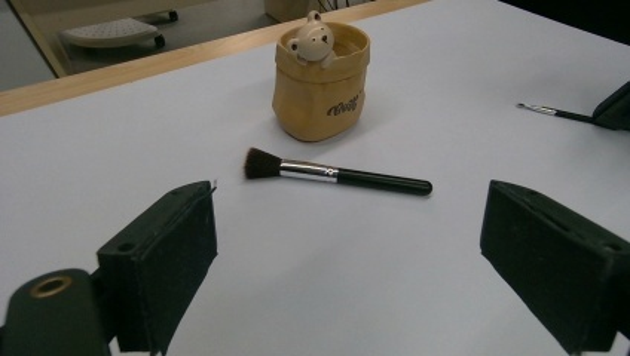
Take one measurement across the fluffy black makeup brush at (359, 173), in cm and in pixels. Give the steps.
True span ≈ 13.9 cm
Opposite edges: (245, 163), (423, 180)
Span in pixels = √((423 − 245)² + (180 − 163)²) = 179 px
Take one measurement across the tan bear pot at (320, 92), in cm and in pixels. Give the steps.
True span ≈ 7.2 cm
Opposite edges: (277, 79), (363, 85)
Span in pixels = √((363 − 277)² + (85 − 79)²) = 86 px
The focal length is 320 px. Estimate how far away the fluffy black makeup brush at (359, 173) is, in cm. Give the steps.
Depth = focal length × true span ÷ span in pixels = 320 × 13.9 ÷ 179 = 24.8 cm
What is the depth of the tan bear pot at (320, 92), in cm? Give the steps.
Depth = focal length × true span ÷ span in pixels = 320 × 7.2 ÷ 86 = 26.8 cm
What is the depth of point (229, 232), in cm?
22.6
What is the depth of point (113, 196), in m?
0.25
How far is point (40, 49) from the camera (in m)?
1.10
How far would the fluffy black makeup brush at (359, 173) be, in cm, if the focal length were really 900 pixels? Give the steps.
Depth = focal length × true span ÷ span in pixels = 900 × 13.9 ÷ 179 = 69.9 cm
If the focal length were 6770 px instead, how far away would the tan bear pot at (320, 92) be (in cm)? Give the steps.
Depth = focal length × true span ÷ span in pixels = 6770 × 7.2 ÷ 86 = 566.8 cm
